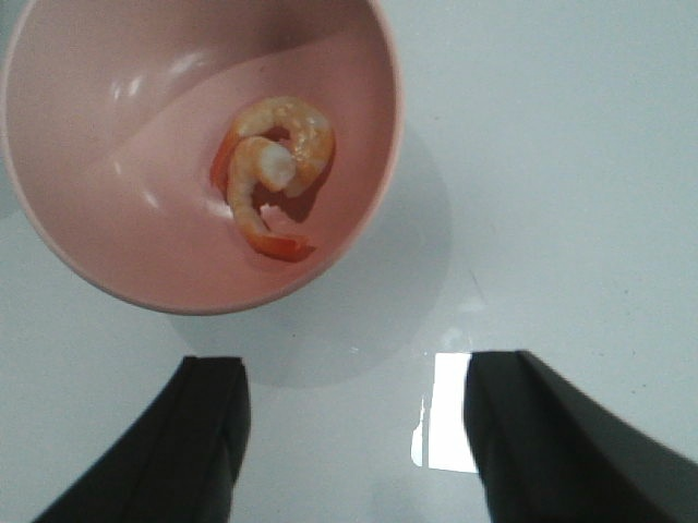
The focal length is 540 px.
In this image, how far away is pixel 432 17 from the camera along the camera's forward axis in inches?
9.11

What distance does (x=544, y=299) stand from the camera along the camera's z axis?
0.230m

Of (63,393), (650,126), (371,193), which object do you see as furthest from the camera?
(63,393)

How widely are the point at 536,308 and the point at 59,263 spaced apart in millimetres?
214

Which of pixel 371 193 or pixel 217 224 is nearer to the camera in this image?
pixel 371 193

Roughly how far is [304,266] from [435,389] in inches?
3.55

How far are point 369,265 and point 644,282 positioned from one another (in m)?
0.115

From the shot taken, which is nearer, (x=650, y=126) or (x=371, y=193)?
(x=371, y=193)

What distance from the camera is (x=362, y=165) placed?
20.1cm

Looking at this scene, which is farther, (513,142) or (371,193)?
(513,142)

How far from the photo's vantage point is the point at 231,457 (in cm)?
10.9

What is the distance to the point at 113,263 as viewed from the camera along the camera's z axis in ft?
0.637

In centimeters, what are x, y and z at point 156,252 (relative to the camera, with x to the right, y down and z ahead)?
(-7.5, 0.1, 21.3)

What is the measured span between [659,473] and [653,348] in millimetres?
174

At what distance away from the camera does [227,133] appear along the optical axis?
8.97 inches

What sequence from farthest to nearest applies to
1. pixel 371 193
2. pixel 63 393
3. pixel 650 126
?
pixel 63 393, pixel 650 126, pixel 371 193

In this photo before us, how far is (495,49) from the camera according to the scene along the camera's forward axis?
0.753 ft

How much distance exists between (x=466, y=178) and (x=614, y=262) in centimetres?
7.1

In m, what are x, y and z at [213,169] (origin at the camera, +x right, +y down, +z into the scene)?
(-0.056, -0.034, 0.229)

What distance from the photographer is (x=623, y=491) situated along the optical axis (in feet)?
0.242

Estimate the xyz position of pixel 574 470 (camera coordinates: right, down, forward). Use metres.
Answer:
(0.035, 0.034, 0.084)

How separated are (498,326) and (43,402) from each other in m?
0.210

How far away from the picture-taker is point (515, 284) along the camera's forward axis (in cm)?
23.1
